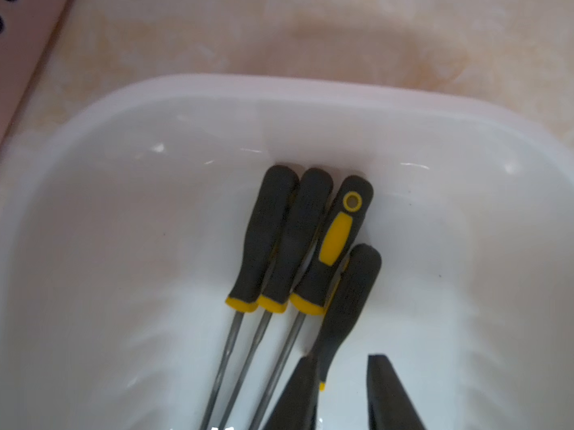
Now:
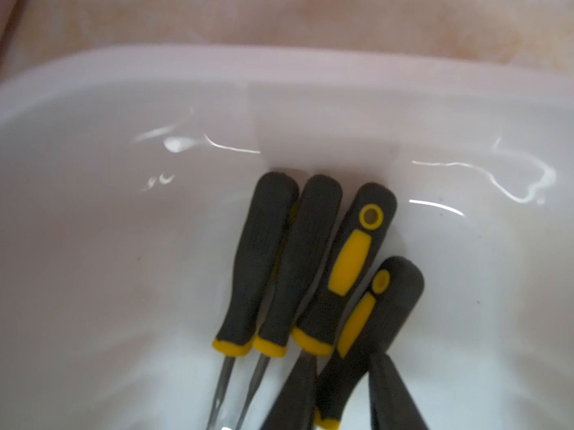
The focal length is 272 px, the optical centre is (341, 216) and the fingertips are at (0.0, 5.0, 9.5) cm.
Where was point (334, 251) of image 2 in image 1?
[323, 229]
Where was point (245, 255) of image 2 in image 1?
[254, 231]
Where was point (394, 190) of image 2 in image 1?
[371, 180]
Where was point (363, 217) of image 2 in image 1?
[346, 202]
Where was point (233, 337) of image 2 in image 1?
[242, 295]
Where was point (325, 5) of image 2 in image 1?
[313, 28]
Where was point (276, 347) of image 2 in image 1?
[277, 305]
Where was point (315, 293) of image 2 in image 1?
[309, 264]
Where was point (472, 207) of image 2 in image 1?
[433, 196]
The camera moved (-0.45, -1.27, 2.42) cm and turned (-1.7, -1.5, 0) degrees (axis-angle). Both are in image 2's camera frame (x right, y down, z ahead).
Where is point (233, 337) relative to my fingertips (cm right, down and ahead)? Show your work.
Match in image 1: (242, 295)
Lens distortion: small
Without the rotation = (242, 295) rotated by (1.7, 1.5, 0) degrees = (251, 286)
Disparity in y = 286 - 337 = -51 px
Pixels from centre = 286 - 216 = 70 px
Depth = (focal length · move down - pixels from centre · move ahead) / disparity = (272 · (-1.27) - 70 · 2.42) / (-51) = (-345.44 - 169.4) / (-51) = -514.84 / (-51) = 10.1 cm
Right of the camera ≈ -4.0 cm
Down from the camera ≈ 4.2 cm
From the fingertips = (right, down, depth) - fingertips = (-4.0, 4.2, 10.1) - (0.0, 5.0, 9.5) = (-4.0, -0.8, 0.6) cm
Would the fingertips close on that exact spot? maybe
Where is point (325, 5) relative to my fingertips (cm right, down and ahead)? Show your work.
Match in image 1: (313, 28)
Lens distortion: small, but non-square pixels can throw off triangulation
Depth by eye ≈ 11.1 cm
Right of the camera ≈ -0.6 cm
Down from the camera ≈ -8.1 cm
From the fingertips = (right, down, depth) - fingertips = (-0.6, -8.1, 11.1) - (0.0, 5.0, 9.5) = (-0.6, -13.1, 1.6) cm
Would the fingertips close on that exact spot? no
